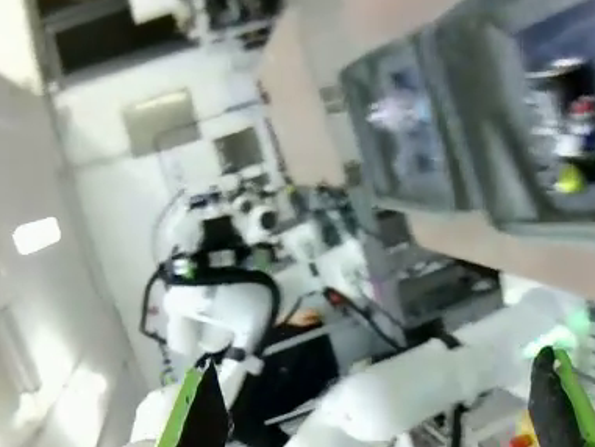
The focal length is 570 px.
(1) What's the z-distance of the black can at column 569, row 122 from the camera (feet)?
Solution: 1.4
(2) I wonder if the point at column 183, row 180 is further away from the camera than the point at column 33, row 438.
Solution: yes
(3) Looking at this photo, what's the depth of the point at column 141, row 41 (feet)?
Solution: 19.0
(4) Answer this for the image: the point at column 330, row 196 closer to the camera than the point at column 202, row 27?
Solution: yes
